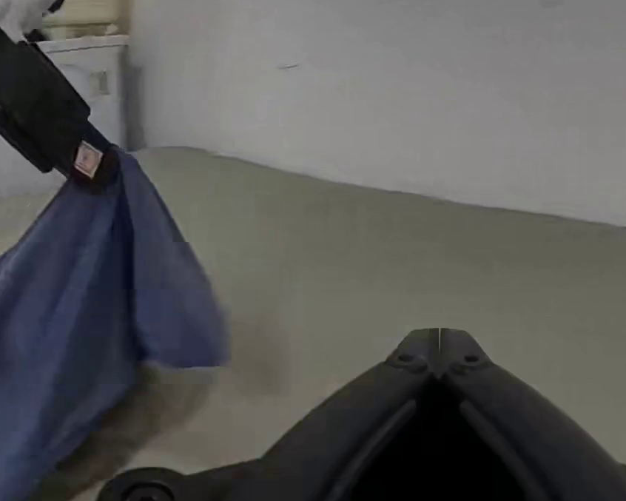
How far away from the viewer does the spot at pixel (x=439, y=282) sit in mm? Roughly 610 millimeters.
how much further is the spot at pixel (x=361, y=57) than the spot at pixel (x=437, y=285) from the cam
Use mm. Depth difference is 325 millimeters.
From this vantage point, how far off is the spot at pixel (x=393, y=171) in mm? Around 1008 millimeters.
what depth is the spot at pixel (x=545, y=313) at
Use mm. The depth is 513 millimeters.
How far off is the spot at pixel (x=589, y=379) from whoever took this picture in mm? Around 394 millimeters.
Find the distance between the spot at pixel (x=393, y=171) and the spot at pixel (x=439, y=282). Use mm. Estimated: 467 millimeters.
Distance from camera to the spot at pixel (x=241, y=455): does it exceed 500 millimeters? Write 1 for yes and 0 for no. 0
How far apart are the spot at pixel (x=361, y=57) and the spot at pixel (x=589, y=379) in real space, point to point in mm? Straight line: 840 millimeters.
